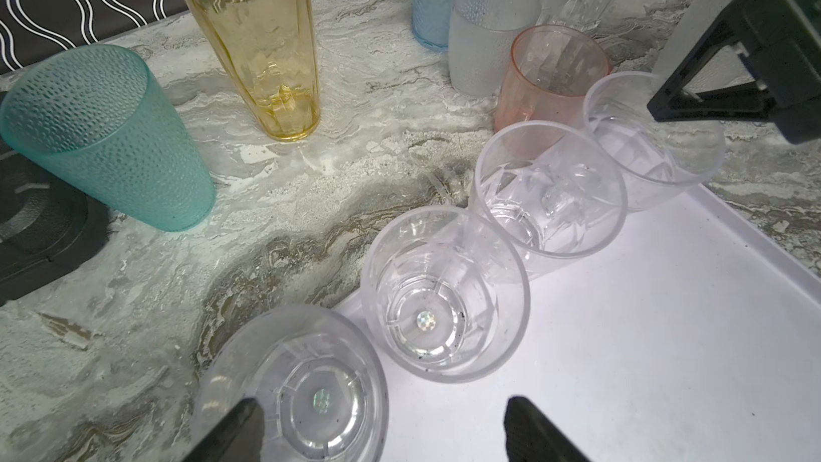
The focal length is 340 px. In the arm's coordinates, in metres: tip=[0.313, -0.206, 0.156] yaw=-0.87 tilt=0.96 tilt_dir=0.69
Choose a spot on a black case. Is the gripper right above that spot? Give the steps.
Black case: at (7, 228)
Where the gripper would land: (384, 416)
Error right in the image ≈ -0.236 m
Error up in the image ≈ 0.099 m
Image right, in the arm's axes = (cos(yaw), sin(yaw)) = (cos(-0.87), sin(-0.87)) = (0.645, -0.764)
Image up, in the arm's axes = (-sin(yaw), cos(yaw)) = (0.764, 0.645)
Move = error right × image right + error up × image up = -0.236 × (0.645, -0.764) + 0.099 × (0.764, 0.645) = (-0.077, 0.244) m
New position = tip + move = (0.313, -0.206) + (-0.077, 0.244) = (0.236, 0.038) m
Distance to move = √((-0.077)² + 0.244²) = 0.256 m
Lined up (within 0.02 m)? 0.256 ≥ 0.02, so no
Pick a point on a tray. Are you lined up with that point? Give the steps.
Tray: at (695, 358)
Where the gripper would land: (384, 416)
Error right in the image ≈ 0.219 m
Error up in the image ≈ 0.033 m
Image right, in the arm's axes = (cos(yaw), sin(yaw)) = (cos(-0.87), sin(-0.87)) = (0.645, -0.764)
Image up, in the arm's axes = (-sin(yaw), cos(yaw)) = (0.764, 0.645)
Move = error right × image right + error up × image up = 0.219 × (0.645, -0.764) + 0.033 × (0.764, 0.645) = (0.166, -0.146) m
New position = tip + move = (0.313, -0.206) + (0.166, -0.146) = (0.479, -0.352) m
Distance to move = √(0.166² + (-0.146)²) = 0.221 m
Lined up (within 0.02 m)? 0.221 ≥ 0.02, so no
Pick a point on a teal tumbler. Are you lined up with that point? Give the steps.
Teal tumbler: at (87, 113)
Where the gripper would land: (384, 416)
Error right in the image ≈ -0.194 m
Error up in the image ≈ 0.167 m
Image right, in the arm's axes = (cos(yaw), sin(yaw)) = (cos(-0.87), sin(-0.87)) = (0.645, -0.764)
Image up, in the arm's axes = (-sin(yaw), cos(yaw)) = (0.764, 0.645)
Move = error right × image right + error up × image up = -0.194 × (0.645, -0.764) + 0.167 × (0.764, 0.645) = (0.002, 0.256) m
New position = tip + move = (0.313, -0.206) + (0.002, 0.256) = (0.315, 0.050) m
Distance to move = √(0.002² + 0.256²) = 0.256 m
Lined up (within 0.02 m)? 0.256 ≥ 0.02, so no
